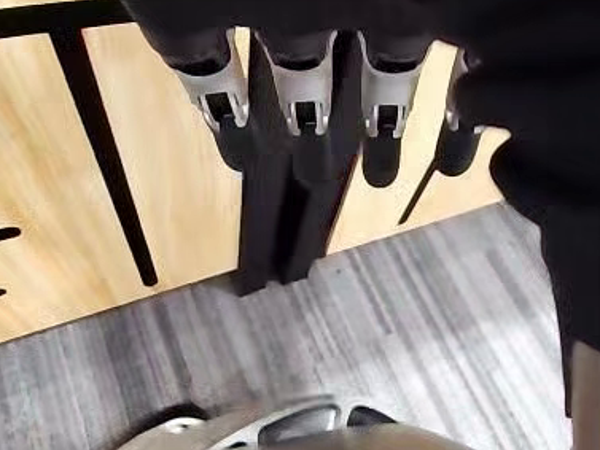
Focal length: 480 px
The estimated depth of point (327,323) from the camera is 77.1 cm.
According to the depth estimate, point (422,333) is 77.6 cm from the camera.
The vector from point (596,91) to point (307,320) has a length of 74.2 cm.
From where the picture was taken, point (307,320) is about 76.9 cm away.
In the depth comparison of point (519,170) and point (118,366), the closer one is point (519,170).
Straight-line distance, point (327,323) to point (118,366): 31.3 cm.
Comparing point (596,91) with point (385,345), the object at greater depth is point (385,345).
